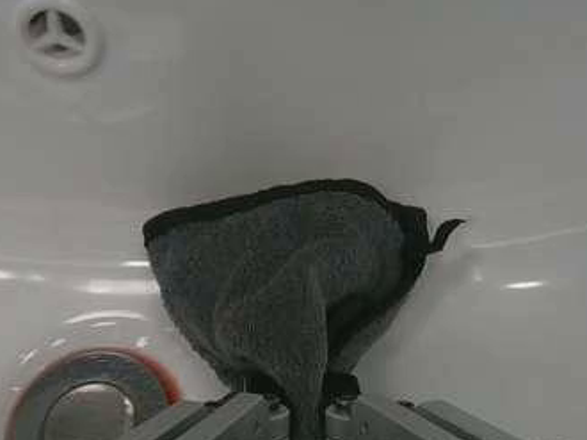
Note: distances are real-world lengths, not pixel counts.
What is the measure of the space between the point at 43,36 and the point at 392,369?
16.3 centimetres

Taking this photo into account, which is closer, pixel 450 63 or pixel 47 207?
pixel 450 63

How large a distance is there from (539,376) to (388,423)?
0.120m

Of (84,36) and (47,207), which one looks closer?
(84,36)

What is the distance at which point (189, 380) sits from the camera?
251 millimetres

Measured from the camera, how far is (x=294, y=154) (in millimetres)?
232

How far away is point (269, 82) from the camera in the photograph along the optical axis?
0.705 ft

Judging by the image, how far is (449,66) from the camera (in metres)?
0.207

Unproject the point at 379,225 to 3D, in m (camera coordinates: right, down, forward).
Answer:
(0.026, 0.002, 0.216)

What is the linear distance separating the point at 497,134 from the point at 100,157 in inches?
5.23

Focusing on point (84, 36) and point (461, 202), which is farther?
point (461, 202)

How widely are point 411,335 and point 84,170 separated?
13.2 cm

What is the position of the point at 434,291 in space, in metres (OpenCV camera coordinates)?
(0.052, 0.026, 0.260)

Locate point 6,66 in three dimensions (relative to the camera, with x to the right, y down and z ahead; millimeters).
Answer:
(-92, -49, 217)

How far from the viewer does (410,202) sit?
9.62 inches

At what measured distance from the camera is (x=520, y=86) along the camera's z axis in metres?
0.212

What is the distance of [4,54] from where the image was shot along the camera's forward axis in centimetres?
21.4

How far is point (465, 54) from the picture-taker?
0.204 meters

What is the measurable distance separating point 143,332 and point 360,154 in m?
0.105

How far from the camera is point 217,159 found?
9.27 inches

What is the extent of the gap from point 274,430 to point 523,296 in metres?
0.135
